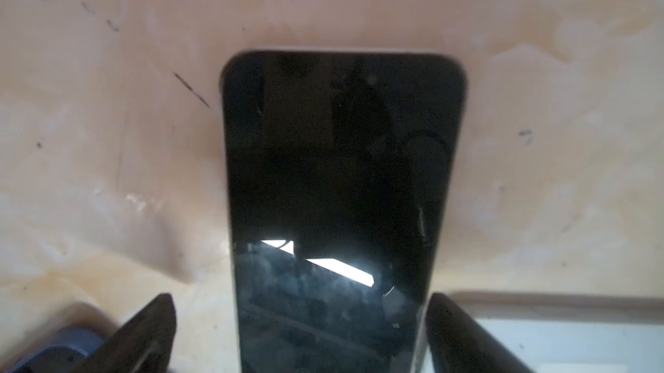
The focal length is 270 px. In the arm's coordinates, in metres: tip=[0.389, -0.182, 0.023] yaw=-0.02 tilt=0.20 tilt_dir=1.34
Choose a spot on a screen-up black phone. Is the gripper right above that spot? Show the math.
Screen-up black phone: at (325, 168)
Spot straight below the gripper: (296, 291)
Offset right in the picture: about 0.009 m
Offset up in the picture: about 0.047 m
Picture right, in the arm's axes = (cos(yaw), sin(yaw)) = (cos(-0.02), sin(-0.02)) = (1.000, -0.020)
Picture up, in the arm's axes = (-sin(yaw), cos(yaw)) = (0.020, 1.000)
Move = offset right * picture right + offset up * picture up = 0.009 * (1.000, -0.020) + 0.047 * (0.020, 1.000) = (0.010, 0.047) m
New position = tip + move = (0.389, -0.182) + (0.010, 0.047) = (0.399, -0.135) m
Distance to move = sqrt(0.010^2 + 0.047^2) = 0.048 m
Lined up (within 0.02 m)? 0.048 >= 0.02, so no
